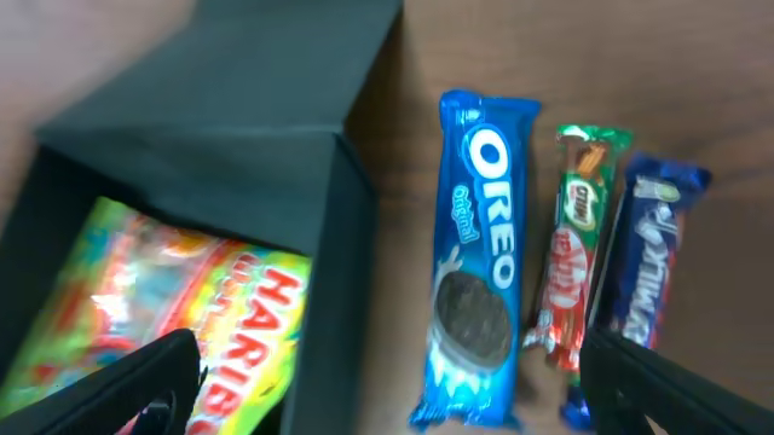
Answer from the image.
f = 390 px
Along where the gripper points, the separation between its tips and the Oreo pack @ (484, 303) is 7.7 centimeters.
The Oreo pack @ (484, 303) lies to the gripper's right.
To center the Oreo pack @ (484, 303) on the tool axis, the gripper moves 4.6 centimeters right and 4.2 centimeters down.
